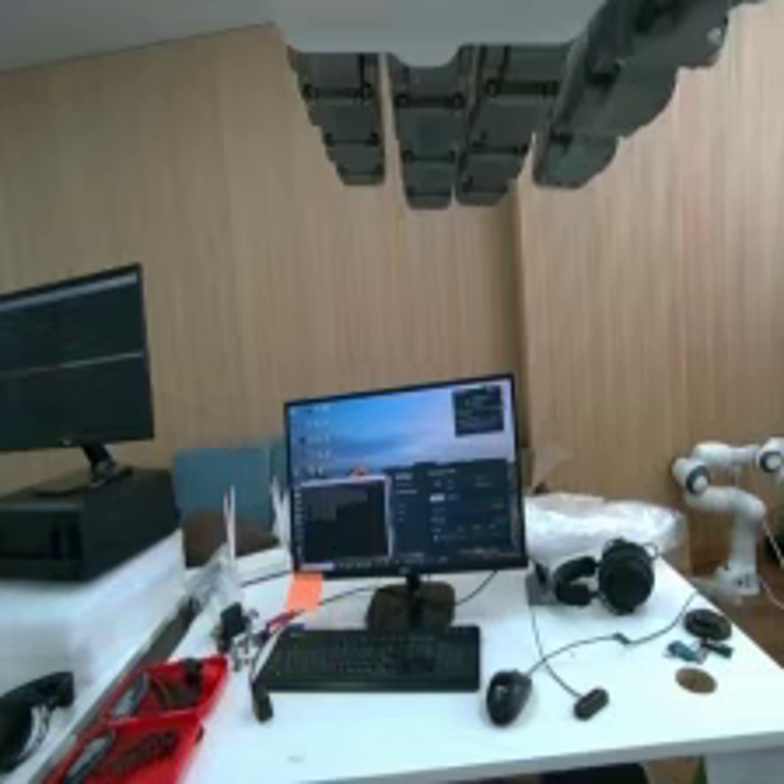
Please report the distance between the lens and the desk.
about 76.9 centimeters
What is the true length of the monitor, not its size in pixels?
about 53.5 centimeters
For this image, determine the depth of the monitor.
about 109.3 centimeters
